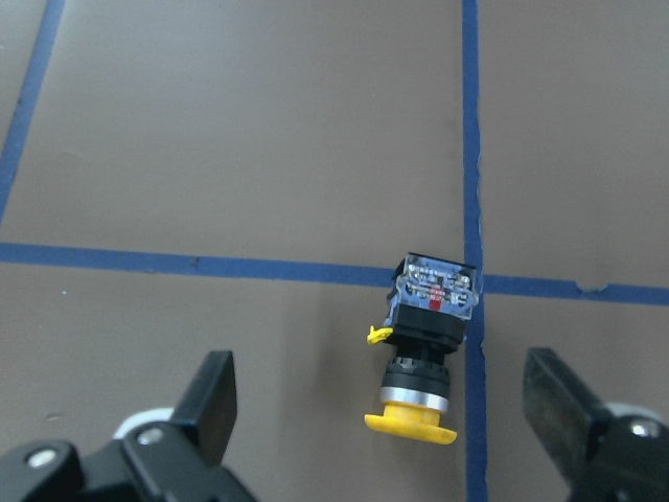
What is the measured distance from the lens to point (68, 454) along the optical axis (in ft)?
0.319

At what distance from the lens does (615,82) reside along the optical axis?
285mm

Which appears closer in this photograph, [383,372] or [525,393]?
[525,393]

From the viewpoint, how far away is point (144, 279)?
0.768 feet

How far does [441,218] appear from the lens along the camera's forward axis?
0.254m

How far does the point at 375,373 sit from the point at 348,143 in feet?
0.394

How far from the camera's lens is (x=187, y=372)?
224mm

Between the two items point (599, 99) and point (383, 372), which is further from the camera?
point (599, 99)

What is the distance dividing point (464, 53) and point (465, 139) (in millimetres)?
55

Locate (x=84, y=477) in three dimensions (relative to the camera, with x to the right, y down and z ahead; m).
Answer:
(-0.052, 0.046, 0.097)

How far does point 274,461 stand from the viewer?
21.6cm

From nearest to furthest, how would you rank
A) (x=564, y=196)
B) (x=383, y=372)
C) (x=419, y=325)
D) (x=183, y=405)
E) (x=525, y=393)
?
(x=183, y=405) → (x=525, y=393) → (x=419, y=325) → (x=383, y=372) → (x=564, y=196)

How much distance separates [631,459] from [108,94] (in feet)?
0.901

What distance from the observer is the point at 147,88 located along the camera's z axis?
26.2cm

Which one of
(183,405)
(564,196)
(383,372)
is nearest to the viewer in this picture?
(183,405)

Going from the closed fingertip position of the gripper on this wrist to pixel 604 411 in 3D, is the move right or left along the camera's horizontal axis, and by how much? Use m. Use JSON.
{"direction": "right", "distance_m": 0.048}

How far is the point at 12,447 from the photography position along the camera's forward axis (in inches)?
8.26

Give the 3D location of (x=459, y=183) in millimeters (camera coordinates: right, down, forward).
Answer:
(62, -35, 260)

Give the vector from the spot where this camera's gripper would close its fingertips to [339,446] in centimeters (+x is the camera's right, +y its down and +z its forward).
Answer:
(-1.3, 5.0, 6.1)

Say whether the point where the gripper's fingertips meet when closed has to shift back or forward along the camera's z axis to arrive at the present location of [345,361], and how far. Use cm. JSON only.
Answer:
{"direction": "forward", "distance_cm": 7.2}

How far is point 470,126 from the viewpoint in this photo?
27.0 cm

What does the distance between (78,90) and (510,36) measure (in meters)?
0.245

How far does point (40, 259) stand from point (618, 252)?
0.290m

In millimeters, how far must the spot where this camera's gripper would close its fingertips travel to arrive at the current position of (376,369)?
74

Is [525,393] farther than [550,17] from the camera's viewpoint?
No

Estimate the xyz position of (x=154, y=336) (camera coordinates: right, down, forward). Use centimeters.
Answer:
(-8.8, 4.0, 22.7)

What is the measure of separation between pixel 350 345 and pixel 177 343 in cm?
8.1
